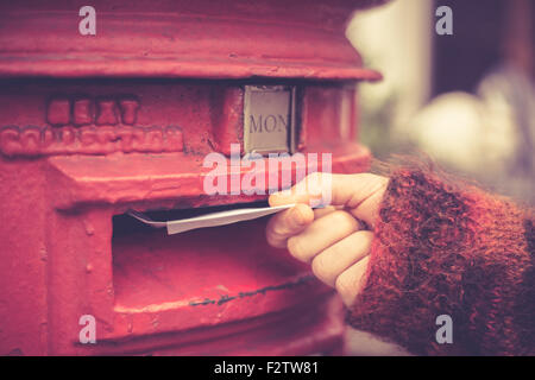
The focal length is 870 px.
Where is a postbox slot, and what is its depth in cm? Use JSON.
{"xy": [195, 264], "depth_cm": 69.9}
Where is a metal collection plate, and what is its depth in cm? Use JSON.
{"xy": [269, 119], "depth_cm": 69.1}
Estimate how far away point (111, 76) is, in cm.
62.2
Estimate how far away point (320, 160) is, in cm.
72.1
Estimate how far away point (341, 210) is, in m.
0.697
